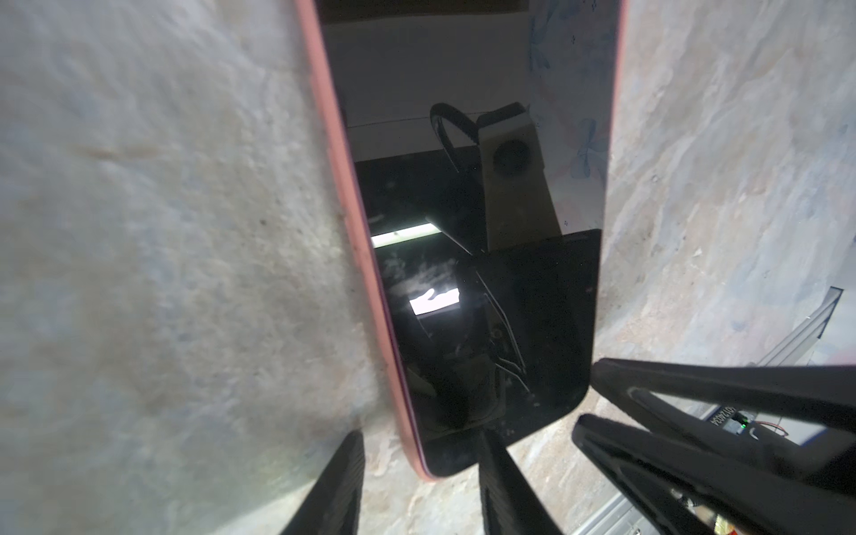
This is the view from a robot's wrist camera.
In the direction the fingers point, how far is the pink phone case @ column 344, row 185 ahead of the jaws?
0.4 inches
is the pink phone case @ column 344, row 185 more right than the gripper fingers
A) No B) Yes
A
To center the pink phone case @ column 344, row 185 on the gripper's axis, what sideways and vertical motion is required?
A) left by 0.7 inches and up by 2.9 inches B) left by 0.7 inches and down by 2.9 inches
A
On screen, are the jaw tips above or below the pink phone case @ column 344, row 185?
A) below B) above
A
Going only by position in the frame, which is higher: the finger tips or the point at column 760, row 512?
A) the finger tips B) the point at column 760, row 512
A
